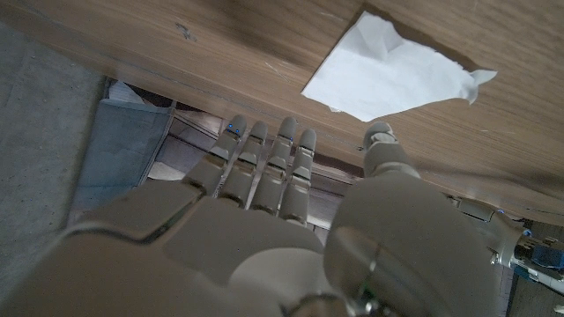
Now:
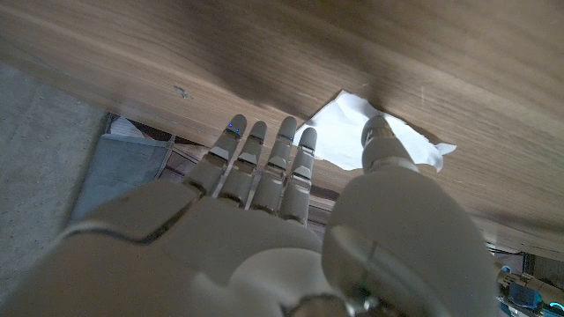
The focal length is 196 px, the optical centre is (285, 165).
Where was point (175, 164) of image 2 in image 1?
[178, 131]
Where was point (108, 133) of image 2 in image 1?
[107, 98]
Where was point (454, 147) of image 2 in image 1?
[494, 74]
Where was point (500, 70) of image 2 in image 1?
out of view
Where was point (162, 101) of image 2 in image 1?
[162, 51]
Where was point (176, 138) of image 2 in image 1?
[178, 104]
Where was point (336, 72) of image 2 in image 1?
out of view
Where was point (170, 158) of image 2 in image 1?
[172, 125]
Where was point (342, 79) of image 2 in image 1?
out of view
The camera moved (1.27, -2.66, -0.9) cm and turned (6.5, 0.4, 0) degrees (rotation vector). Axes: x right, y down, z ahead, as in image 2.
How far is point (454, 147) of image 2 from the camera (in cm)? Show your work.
Same point in image 1: (494, 74)
Lens distortion: small, but non-square pixels can throw off triangulation
Depth ≈ 14.8 cm
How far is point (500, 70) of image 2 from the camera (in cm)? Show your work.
Same point in image 1: out of view, so can't triangulate
Depth ≈ 7.9 cm
